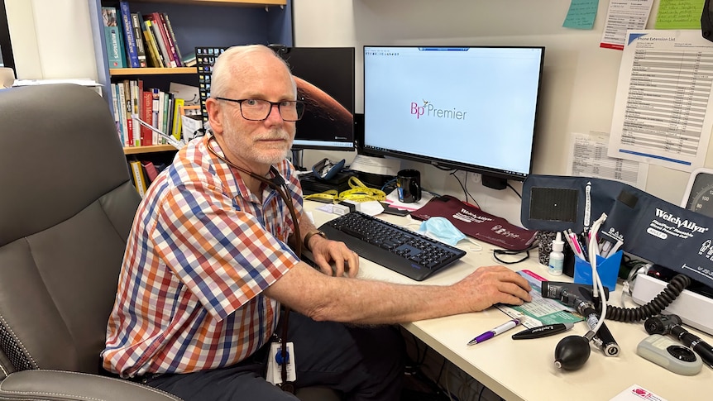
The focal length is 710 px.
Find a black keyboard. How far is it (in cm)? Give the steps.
Location: (392, 245)
Opposite edges: (324, 223), (460, 258)
Apparent size = √((460 − 324)² + (258 − 223)²) = 140 px
Actual size ≈ 33.2 cm
Distance from the camera = focal length × actual size / apparent size = 710 × 33.2 / 140 = 168.4 cm
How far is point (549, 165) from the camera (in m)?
1.778
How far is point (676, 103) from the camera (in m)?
1.526
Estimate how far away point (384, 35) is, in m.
2.186
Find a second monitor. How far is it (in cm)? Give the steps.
Location: (323, 95)
Opposite edges: (316, 47), (331, 149)
Apparent size = √((331 − 316)² + (149 − 47)²) = 103 px
Actual size ≈ 31.2 cm
Distance from the camera = focal length × actual size / apparent size = 710 × 31.2 / 103 = 215.1 cm
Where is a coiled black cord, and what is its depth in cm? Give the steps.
Location: (651, 304)
Opposite edges: (607, 318), (690, 283)
Apparent size = √((690 − 607)² + (318 − 283)²) = 90 px
Actual size ≈ 17.5 cm
Distance from the camera = focal length × actual size / apparent size = 710 × 17.5 / 90 = 138.1 cm
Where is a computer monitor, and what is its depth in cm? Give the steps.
Location: (454, 107)
Opposite edges: (365, 95), (535, 118)
Apparent size = √((535 − 365)² + (118 − 95)²) = 172 px
Actual size ≈ 45.6 cm
Distance from the camera = focal length × actual size / apparent size = 710 × 45.6 / 172 = 188.2 cm
